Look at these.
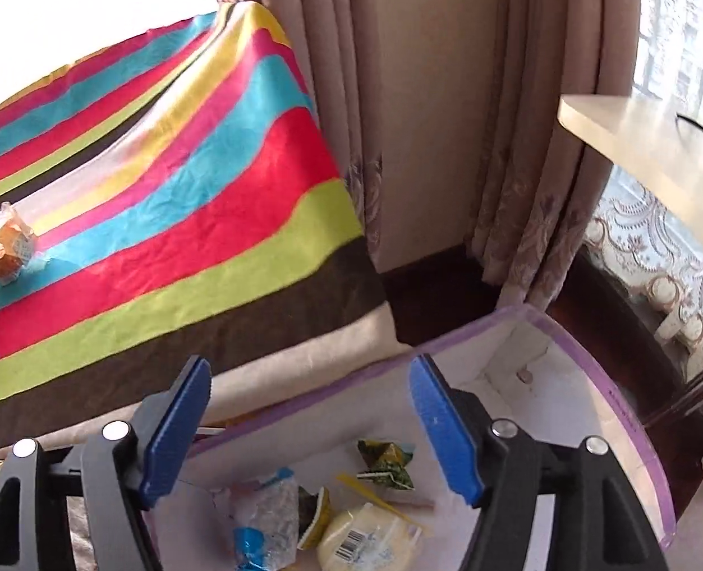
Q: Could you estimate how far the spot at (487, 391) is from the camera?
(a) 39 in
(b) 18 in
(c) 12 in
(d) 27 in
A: c
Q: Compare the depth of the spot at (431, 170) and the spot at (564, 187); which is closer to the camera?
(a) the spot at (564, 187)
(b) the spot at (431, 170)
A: a
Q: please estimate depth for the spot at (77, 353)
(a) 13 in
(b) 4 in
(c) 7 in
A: c
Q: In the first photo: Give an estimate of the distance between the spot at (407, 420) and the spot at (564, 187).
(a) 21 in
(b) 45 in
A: a
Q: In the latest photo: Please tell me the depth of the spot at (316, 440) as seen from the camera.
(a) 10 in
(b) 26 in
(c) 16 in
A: a
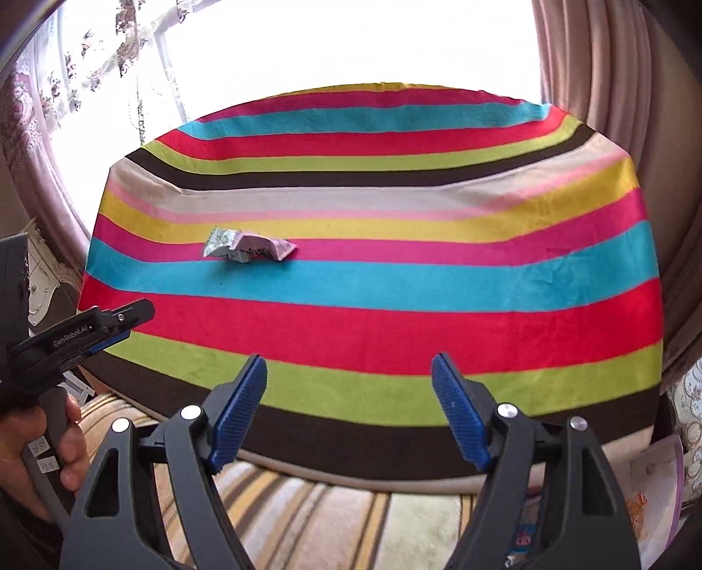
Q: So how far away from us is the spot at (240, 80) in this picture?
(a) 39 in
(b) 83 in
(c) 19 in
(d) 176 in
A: c
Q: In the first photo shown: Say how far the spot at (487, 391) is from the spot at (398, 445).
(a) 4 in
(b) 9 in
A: a
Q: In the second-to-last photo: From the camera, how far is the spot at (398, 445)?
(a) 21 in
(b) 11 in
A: b
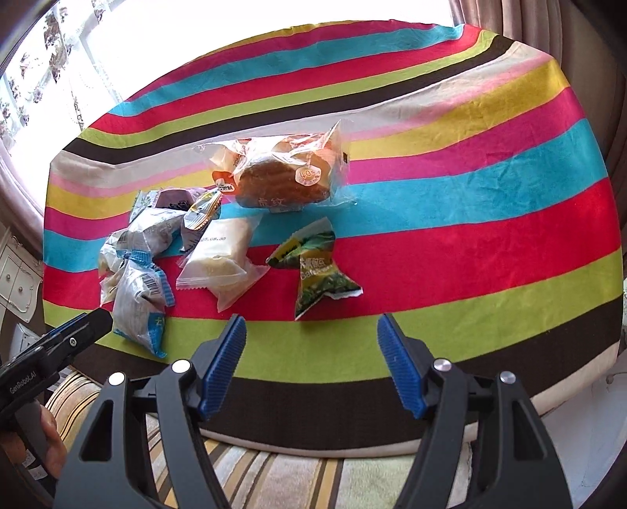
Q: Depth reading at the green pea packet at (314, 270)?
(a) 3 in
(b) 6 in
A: b
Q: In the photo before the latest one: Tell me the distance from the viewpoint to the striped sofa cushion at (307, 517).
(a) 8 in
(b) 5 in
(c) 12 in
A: b
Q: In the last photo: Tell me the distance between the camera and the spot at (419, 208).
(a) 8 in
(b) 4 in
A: a
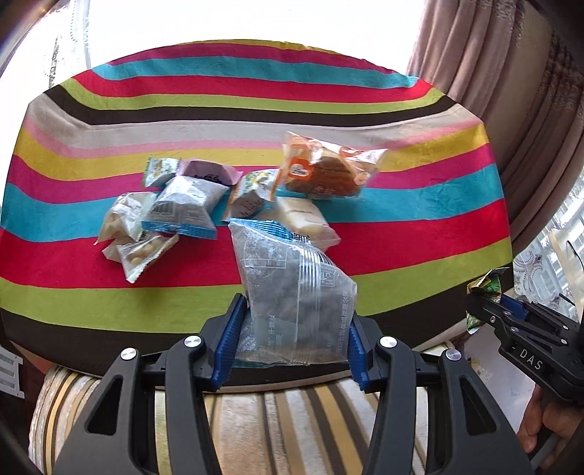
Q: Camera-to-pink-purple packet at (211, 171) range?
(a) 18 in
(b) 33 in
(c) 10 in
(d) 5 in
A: c
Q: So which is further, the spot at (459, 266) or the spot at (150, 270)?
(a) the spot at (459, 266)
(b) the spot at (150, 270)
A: a
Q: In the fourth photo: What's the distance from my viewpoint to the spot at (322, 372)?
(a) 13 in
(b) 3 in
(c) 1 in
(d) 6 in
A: d
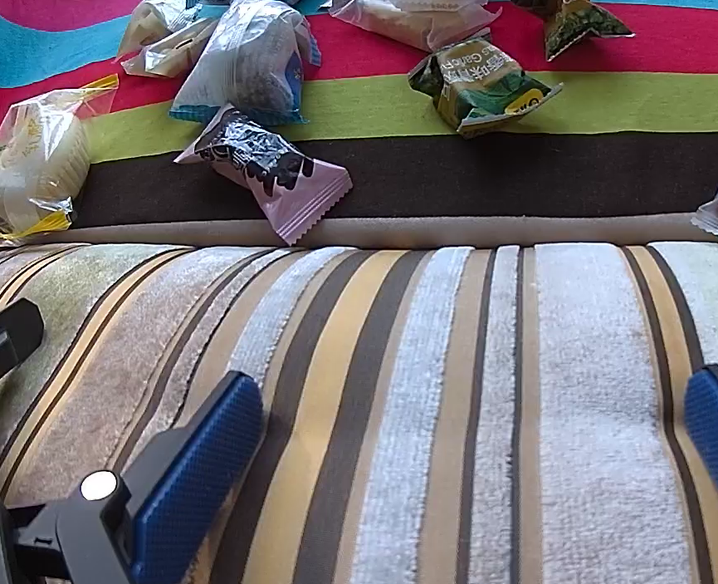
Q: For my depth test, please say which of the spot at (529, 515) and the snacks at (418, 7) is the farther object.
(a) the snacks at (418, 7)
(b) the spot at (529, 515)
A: a
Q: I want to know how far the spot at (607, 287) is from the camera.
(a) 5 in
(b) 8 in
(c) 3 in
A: a
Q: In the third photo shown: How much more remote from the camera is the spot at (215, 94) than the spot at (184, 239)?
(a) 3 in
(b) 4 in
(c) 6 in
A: c
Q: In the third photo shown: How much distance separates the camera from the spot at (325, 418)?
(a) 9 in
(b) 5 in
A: b
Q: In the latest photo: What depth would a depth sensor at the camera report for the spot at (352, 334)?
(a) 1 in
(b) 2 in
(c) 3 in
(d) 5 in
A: d
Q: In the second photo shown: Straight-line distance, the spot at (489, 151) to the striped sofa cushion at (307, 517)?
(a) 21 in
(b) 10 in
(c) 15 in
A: a
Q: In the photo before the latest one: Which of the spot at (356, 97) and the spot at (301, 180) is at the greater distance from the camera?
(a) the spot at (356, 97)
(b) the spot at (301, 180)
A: a
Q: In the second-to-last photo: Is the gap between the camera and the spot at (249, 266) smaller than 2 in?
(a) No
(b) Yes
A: a
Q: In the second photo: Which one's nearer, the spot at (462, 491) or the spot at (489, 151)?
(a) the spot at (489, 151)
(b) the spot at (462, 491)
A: b
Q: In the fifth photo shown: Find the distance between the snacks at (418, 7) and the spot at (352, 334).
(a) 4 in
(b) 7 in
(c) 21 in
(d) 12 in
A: b
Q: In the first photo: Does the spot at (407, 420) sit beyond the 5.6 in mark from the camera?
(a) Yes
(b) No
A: a
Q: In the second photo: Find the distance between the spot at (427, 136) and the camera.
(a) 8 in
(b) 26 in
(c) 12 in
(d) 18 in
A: d
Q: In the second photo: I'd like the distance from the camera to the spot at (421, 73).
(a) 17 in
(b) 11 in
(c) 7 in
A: a
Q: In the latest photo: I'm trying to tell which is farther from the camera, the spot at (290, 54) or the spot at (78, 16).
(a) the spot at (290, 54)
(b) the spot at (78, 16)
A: b
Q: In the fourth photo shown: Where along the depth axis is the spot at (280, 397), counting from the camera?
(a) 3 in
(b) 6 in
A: b
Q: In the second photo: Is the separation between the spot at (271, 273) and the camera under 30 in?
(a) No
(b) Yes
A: b
